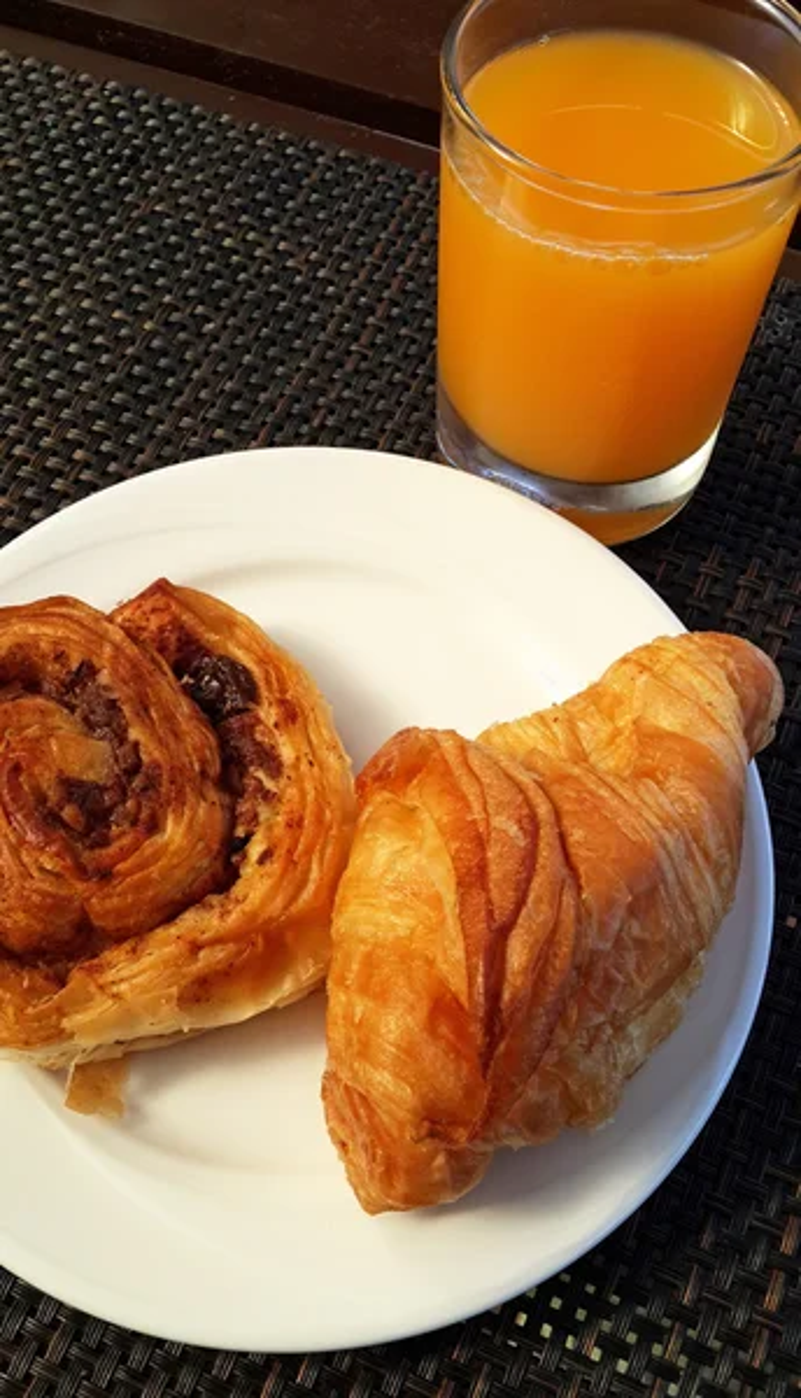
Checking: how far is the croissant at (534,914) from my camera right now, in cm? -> Close to 36.8 cm.
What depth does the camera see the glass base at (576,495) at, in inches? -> 18.9 in.
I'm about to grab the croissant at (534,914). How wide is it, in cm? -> 7.1 cm wide.
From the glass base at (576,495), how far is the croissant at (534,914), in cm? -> About 14.2 cm.
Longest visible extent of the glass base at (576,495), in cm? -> It measures roughly 5.7 cm.
